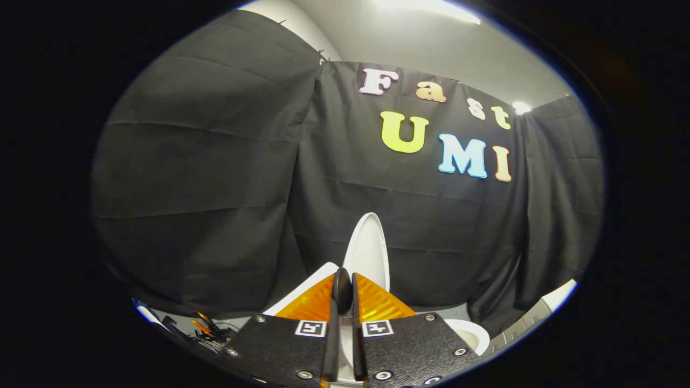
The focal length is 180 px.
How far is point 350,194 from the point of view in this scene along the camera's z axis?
1065mm

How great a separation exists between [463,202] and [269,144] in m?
1.245

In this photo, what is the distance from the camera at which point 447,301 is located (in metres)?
1.020

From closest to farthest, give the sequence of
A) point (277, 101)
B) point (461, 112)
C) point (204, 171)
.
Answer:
point (204, 171) → point (277, 101) → point (461, 112)

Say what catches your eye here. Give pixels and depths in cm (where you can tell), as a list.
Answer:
- toilet bowl [474, 333]
- small round light [520, 107]
- pale ceiling [409, 37]
- dark cloth wall [215, 178]: 56.6 cm
- bright strip light [431, 8]

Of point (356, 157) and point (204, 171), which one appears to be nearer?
point (204, 171)

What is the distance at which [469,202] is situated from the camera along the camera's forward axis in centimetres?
100.7

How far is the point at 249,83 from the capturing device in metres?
0.566

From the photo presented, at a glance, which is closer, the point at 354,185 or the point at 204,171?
the point at 204,171

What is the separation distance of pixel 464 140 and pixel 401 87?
0.675m

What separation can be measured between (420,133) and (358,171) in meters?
0.534

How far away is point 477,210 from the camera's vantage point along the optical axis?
99.7cm

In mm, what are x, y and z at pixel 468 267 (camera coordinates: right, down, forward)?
(867, 559, 1002)

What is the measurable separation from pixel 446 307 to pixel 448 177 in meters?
1.162

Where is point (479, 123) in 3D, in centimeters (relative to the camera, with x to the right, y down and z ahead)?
(102.6, -70.9, 99.7)

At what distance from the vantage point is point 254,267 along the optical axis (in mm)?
760

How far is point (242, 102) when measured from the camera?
1.905 feet

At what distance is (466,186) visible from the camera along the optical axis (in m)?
1.014
